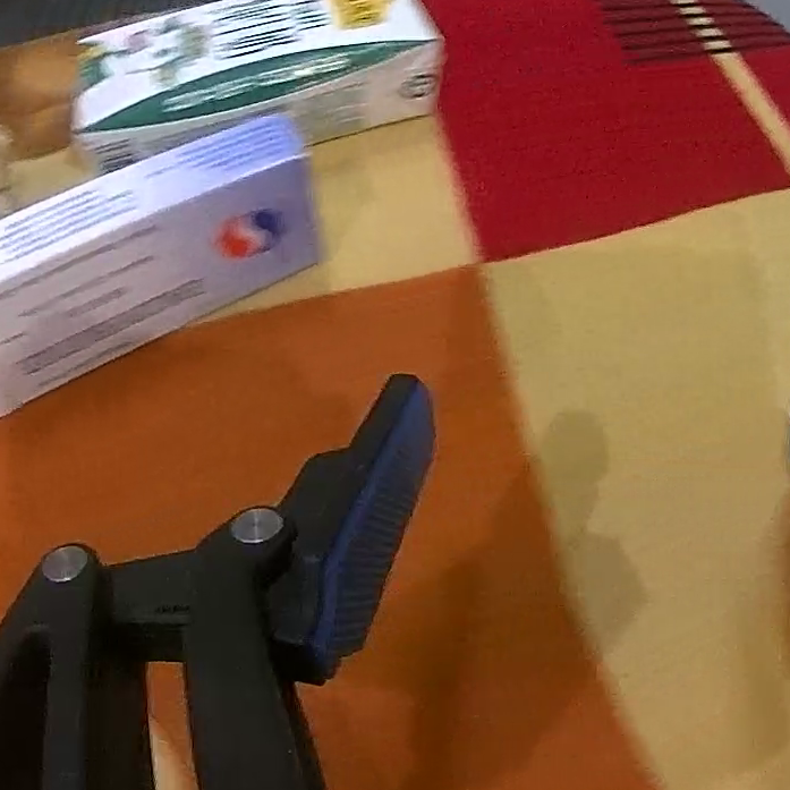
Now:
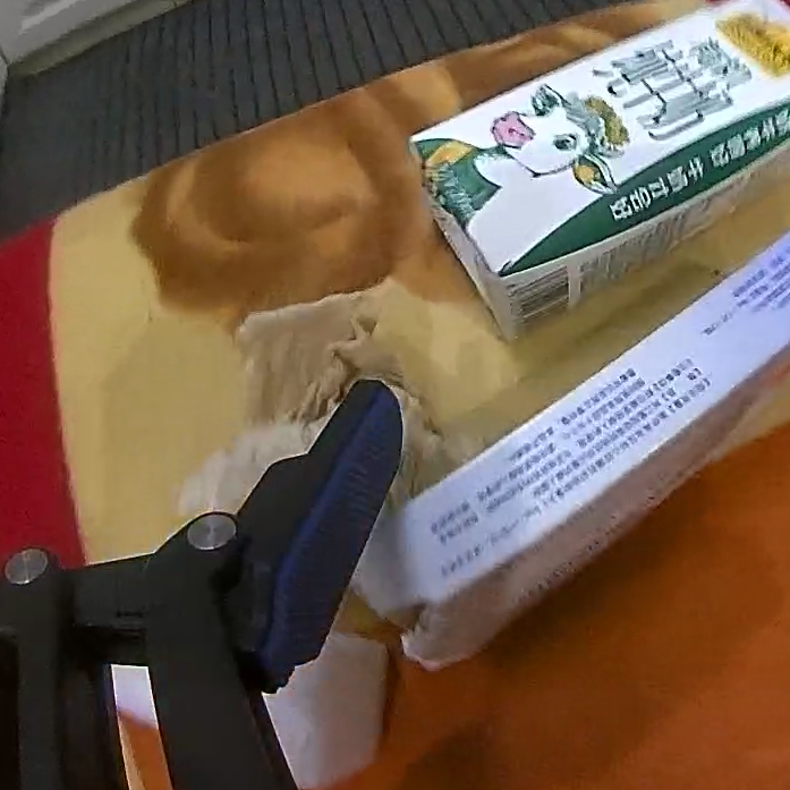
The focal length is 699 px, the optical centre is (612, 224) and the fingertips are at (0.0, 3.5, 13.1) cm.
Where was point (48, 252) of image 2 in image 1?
out of view
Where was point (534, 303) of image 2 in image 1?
[115, 166]
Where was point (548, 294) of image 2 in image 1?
[121, 159]
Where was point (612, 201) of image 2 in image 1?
[170, 95]
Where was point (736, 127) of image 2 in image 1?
[289, 58]
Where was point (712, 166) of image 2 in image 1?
[260, 84]
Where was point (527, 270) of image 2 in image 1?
[97, 133]
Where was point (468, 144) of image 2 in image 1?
[107, 48]
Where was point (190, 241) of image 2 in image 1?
out of view
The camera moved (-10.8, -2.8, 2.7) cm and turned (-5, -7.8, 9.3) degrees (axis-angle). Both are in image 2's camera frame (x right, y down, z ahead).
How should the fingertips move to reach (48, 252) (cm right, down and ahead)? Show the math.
Match in image 1: out of view, so can't triangulate
Depth by eye ~ 18.5 cm
Right of the camera ~ -19.7 cm
Down from the camera ~ 1.0 cm
Offset = (right, down, depth) - fingertips = (-19.7, 1.0, 18.5) - (0.0, 3.5, 13.1) = (-19.7, -2.5, 5.4) cm
Between the fingers? no
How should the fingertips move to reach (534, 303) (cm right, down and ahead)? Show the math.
Match in image 1: (115, 166)
Lens distortion: too large to triangulate
Depth by eye ~ 16.0 cm
Right of the camera = (x - centre x) * depth / focal length = (534 - 612) * 16.0 / 699 = -1.8 cm
Down from the camera = (y - centre y) * depth / focal length = (303 - 224) * 16.0 / 699 = 1.8 cm
Offset = (right, down, depth) - fingertips = (-1.8, 1.8, 16.0) - (0.0, 3.5, 13.1) = (-1.8, -1.7, 2.9) cm
Between the fingers? no
